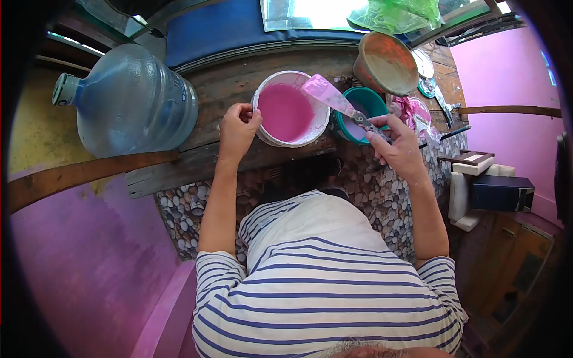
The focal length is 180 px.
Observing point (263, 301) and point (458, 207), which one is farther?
point (458, 207)

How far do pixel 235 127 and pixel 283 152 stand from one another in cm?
28.8

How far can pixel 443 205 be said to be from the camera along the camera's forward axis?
164.0 cm

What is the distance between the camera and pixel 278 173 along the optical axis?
4.199 ft

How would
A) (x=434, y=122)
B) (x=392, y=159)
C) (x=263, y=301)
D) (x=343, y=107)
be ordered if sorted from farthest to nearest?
1. (x=434, y=122)
2. (x=343, y=107)
3. (x=392, y=159)
4. (x=263, y=301)

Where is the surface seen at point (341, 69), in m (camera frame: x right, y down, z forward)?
(0.193, -0.409, 0.584)

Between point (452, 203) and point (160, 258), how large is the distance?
2.712 m

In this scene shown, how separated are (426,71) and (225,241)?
1099mm

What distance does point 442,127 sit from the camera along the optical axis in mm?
681

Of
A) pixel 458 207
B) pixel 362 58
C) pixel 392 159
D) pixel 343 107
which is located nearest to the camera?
pixel 392 159

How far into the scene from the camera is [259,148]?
1.966ft

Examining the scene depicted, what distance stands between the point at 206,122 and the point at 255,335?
0.606m

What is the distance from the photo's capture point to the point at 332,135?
23.85 inches

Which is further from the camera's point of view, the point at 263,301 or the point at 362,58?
the point at 362,58

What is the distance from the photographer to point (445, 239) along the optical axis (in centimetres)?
27.6

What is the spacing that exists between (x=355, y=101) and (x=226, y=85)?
0.437m

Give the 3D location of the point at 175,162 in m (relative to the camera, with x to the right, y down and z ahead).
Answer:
(-0.415, -0.057, 0.566)

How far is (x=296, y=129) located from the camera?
0.558 m

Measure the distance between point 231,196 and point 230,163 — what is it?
0.069m

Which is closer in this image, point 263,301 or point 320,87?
point 263,301

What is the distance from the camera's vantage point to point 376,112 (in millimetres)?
488

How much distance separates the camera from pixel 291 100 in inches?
20.95

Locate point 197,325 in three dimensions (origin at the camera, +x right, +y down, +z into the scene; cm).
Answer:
(-13.2, 21.1, 17.3)
